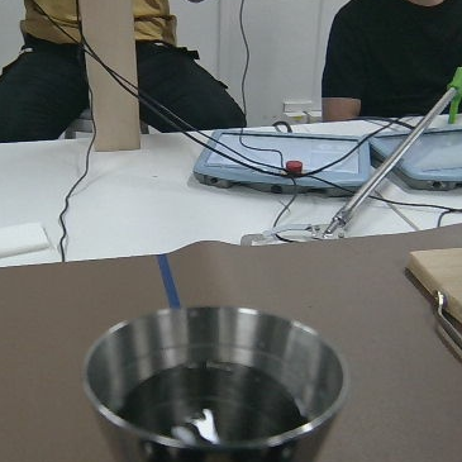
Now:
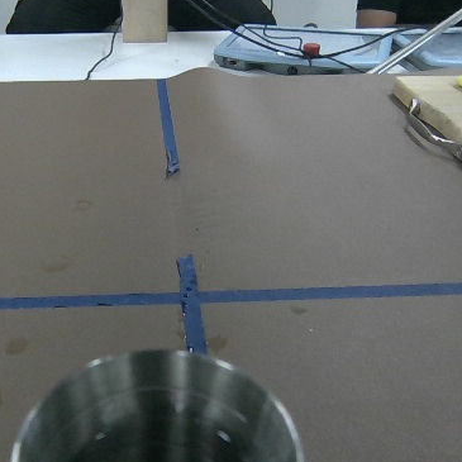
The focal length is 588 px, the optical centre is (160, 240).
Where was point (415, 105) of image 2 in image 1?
[442, 300]
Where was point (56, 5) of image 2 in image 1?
[21, 109]
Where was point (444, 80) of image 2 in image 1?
[461, 256]
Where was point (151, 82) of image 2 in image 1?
[151, 259]
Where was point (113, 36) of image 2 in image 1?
[87, 146]
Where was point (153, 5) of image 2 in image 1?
[125, 116]
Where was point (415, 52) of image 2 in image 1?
[397, 164]
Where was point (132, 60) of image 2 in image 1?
[109, 177]
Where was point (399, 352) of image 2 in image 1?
out of view
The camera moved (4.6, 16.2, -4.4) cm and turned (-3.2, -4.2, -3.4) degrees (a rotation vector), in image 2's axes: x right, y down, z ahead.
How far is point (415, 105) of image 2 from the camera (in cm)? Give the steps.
Match in image 1: (442, 300)
Lens distortion: small
Corrected for the turn = (442, 300) rotated by (3.2, 4.2, 3.4) degrees = (492, 287)
Disparity in y = 287 − 105 = 182 px
Pixels from centre = 287 − 240 = 47 px
Depth = (focal length × move down − pixels from centre × move ahead) ÷ disparity = (588 × 16.2 − 47 × (-4.4)) ÷ 182 = (9525.6 − (-206.8)) ÷ 182 = 9732.4 ÷ 182 = 53.5 cm
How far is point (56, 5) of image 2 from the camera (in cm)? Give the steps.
Match in image 1: (21, 109)
Lens distortion: small
Corrected for the turn = (21, 109) rotated by (3.2, 4.2, 3.4) degrees = (73, 69)
Disparity in y = 69 − 5 = 64 px
Pixels from centre = 69 − 240 = -171 px
Depth = (focal length × move down − pixels from centre × move ahead) ÷ disparity = (588 × 16.2 − (-171) × (-4.4)) ÷ 64 = (9525.6 − 752.4) ÷ 64 = 8773.2 ÷ 64 = 137.1 cm
